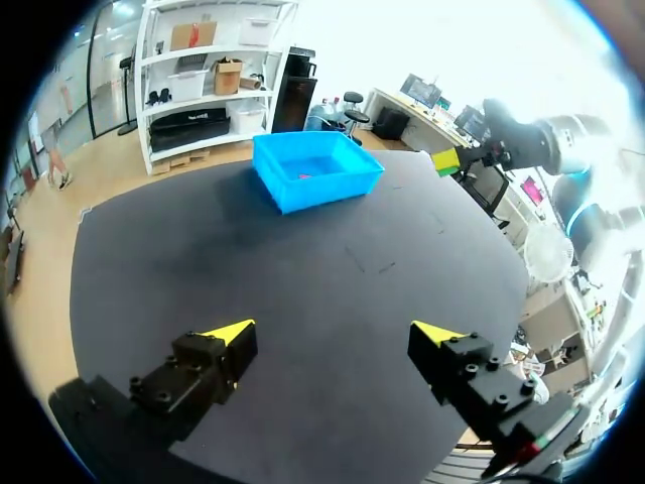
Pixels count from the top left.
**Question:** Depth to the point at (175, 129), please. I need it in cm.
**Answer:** approx. 111.0 centimeters

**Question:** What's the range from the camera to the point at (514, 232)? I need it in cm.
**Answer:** approx. 188.5 centimeters

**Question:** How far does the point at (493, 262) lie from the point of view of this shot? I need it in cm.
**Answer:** approx. 48.0 centimeters

